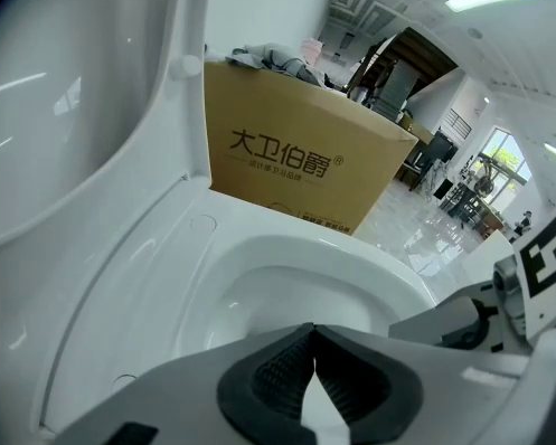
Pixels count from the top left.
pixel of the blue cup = not in this picture
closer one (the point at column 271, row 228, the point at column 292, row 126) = the point at column 271, row 228
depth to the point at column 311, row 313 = 335 millimetres
